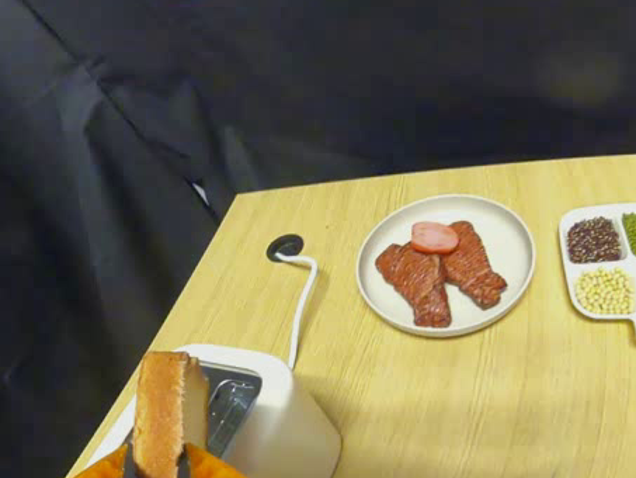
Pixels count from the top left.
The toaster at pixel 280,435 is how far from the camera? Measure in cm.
26.0cm
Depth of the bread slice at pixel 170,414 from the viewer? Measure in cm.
12.9cm
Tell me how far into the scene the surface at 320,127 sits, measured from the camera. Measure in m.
0.847m
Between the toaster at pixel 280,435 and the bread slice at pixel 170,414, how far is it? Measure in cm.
15.3cm
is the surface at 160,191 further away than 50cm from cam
yes
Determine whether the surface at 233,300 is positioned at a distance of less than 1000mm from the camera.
yes
